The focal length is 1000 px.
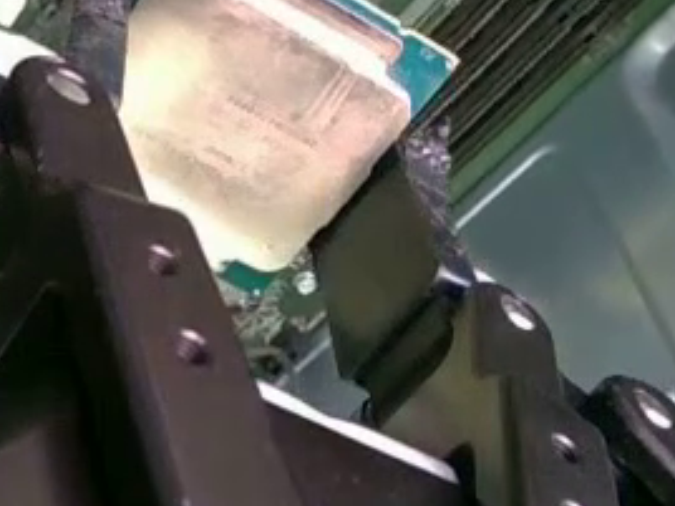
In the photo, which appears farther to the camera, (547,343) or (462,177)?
(462,177)

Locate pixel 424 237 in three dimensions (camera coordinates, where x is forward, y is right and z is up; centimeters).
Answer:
(13.8, 1.1, 0.2)

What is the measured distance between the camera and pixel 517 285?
0.928 feet

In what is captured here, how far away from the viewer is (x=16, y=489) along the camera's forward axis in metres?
0.066

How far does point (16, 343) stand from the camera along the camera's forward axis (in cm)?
8.6

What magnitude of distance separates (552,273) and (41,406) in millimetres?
216

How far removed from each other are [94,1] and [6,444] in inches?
3.01

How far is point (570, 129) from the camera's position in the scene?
0.969 ft

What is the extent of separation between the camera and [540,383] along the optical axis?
0.370 feet

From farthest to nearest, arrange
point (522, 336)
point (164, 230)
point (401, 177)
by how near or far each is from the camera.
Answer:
point (401, 177) > point (522, 336) > point (164, 230)

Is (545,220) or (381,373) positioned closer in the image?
(381,373)

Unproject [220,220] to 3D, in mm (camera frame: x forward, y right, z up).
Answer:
(149, -18, 5)

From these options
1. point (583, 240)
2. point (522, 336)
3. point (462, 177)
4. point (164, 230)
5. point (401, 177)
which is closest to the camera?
point (164, 230)

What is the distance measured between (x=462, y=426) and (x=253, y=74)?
5.9 centimetres

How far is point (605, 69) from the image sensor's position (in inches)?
11.54

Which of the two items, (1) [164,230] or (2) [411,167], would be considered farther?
(2) [411,167]

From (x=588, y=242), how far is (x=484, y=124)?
0.158 ft

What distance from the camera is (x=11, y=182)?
0.322 ft

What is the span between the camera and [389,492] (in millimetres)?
90

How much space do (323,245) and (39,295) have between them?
0.074 m

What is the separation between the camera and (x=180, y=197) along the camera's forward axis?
0.477 feet

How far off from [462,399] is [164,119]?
58 mm

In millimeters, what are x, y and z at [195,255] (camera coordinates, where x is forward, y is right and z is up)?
(88, -13, 0)
